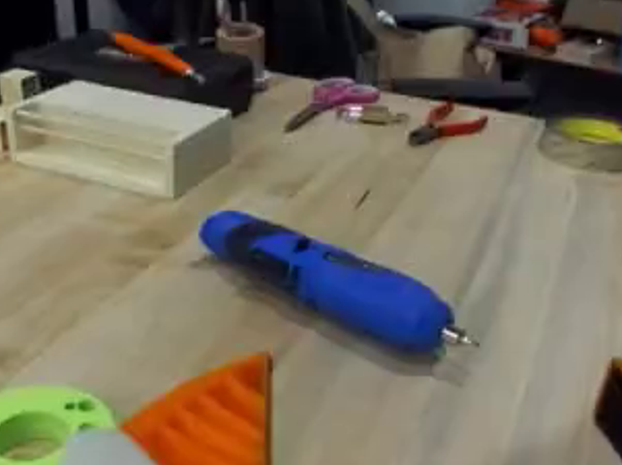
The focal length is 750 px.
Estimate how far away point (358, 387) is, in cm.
45.8
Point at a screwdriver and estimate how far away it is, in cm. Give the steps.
Pixel: (325, 284)
Edge pixels: (319, 316), (349, 252)
Size in the image = √((349 - 319)² + (316 - 252)²) = 71 px
Real size ≈ 4.7 cm
Distance = focal length × real size / size in the image = 750 × 4.7 / 71 = 49.6 cm
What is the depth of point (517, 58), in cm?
207.3
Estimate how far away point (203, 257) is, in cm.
58.5
